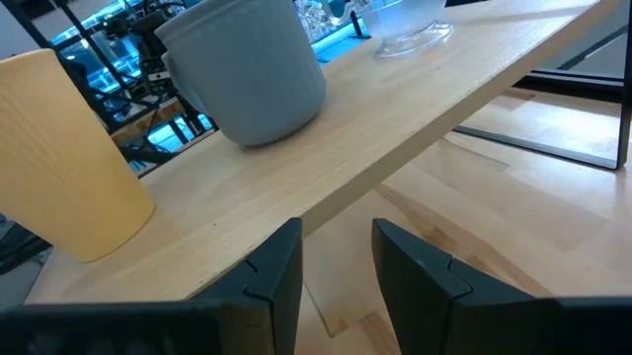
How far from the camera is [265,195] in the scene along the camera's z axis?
0.550 feet

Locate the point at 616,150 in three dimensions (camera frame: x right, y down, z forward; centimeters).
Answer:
(26.2, -2.2, 27.7)

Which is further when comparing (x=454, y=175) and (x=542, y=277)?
(x=454, y=175)

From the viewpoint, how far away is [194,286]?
13.2 centimetres

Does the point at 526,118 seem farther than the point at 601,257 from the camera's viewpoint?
Yes

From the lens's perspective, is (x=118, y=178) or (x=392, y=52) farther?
(x=392, y=52)

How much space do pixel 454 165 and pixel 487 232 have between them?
10.4 cm

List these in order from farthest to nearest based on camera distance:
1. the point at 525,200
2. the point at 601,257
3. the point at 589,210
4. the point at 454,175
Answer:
the point at 454,175, the point at 525,200, the point at 589,210, the point at 601,257

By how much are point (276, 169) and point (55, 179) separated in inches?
4.44

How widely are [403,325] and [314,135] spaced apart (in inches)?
5.38

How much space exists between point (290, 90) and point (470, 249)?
19.2cm

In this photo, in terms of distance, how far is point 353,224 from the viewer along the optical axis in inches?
13.49

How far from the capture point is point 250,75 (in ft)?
0.601

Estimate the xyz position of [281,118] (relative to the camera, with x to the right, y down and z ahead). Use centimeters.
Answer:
(-2.0, -3.6, 20.0)

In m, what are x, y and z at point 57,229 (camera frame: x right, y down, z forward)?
(-0.140, 0.029, 0.173)

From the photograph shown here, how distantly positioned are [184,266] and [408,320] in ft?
0.350

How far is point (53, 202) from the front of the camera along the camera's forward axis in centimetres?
16.5

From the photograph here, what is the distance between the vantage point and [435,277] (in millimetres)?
68

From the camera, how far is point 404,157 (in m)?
0.154

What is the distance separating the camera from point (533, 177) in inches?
11.58

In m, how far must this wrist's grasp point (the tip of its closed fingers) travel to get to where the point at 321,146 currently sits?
0.084

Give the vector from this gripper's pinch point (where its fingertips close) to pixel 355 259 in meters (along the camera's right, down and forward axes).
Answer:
(0.028, 0.060, 0.193)

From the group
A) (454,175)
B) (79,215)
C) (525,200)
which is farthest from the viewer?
(454,175)

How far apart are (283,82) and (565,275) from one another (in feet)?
0.737

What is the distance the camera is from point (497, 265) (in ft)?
0.786

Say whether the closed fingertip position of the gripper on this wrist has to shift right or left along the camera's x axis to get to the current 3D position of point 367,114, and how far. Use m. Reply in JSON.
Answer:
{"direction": "right", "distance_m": 0.021}

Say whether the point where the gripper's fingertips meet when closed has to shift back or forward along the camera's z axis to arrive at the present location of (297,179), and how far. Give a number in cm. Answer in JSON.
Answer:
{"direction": "forward", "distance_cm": 5.6}
